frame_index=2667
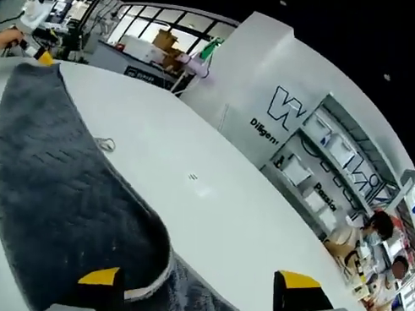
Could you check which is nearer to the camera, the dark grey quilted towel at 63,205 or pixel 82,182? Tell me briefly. The dark grey quilted towel at 63,205, by the look of it.
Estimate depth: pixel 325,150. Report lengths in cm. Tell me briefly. Maybe 175 centimeters.
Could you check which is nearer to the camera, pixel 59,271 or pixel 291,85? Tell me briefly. Pixel 59,271, it seems.
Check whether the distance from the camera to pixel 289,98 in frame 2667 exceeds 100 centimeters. Yep
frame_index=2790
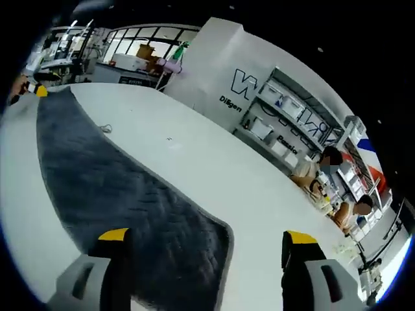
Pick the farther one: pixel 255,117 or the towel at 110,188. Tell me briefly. Pixel 255,117 is further away.
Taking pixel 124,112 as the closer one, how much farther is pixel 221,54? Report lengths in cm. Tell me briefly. I'd say 171 centimeters.
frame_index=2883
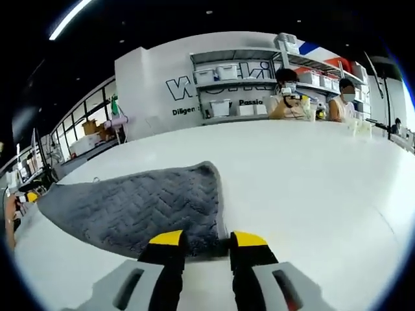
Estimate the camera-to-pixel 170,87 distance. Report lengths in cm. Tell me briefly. 249 centimeters.
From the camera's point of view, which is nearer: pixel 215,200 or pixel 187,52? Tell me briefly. Pixel 215,200, I think.
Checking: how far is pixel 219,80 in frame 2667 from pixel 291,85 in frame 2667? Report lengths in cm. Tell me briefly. About 117 centimeters, straight-line.
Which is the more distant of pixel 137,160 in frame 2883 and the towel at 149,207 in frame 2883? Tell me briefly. Farther: pixel 137,160 in frame 2883
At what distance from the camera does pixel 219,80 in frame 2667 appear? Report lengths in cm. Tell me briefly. The camera is 277 centimeters from pixel 219,80 in frame 2667.
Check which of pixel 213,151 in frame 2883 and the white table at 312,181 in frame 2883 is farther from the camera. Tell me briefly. pixel 213,151 in frame 2883
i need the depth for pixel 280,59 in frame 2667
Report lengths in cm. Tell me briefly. The camera is 252 centimeters from pixel 280,59 in frame 2667.
